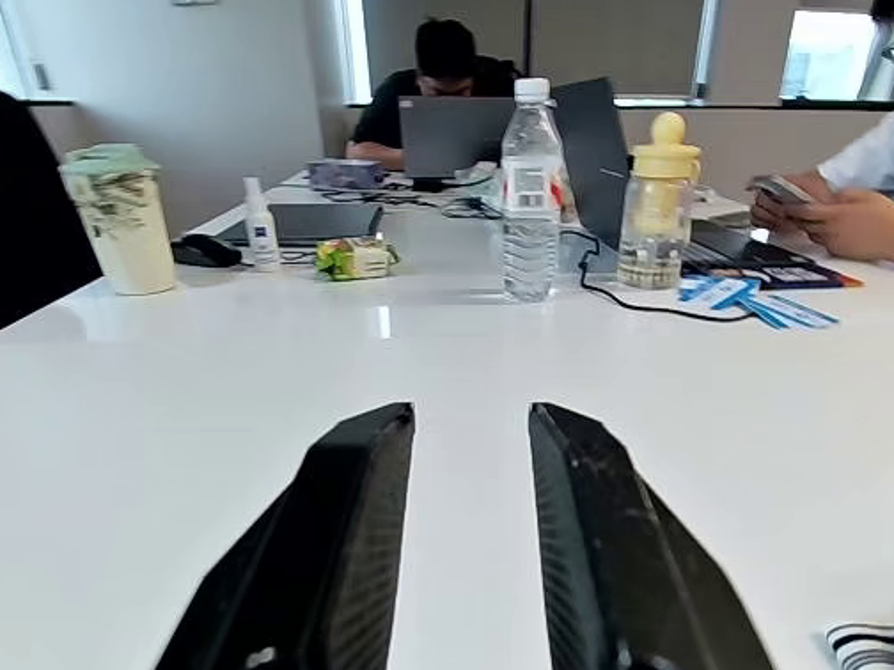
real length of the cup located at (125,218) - 16.6 cm
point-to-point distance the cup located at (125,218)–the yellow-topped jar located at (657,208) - 60.2 cm
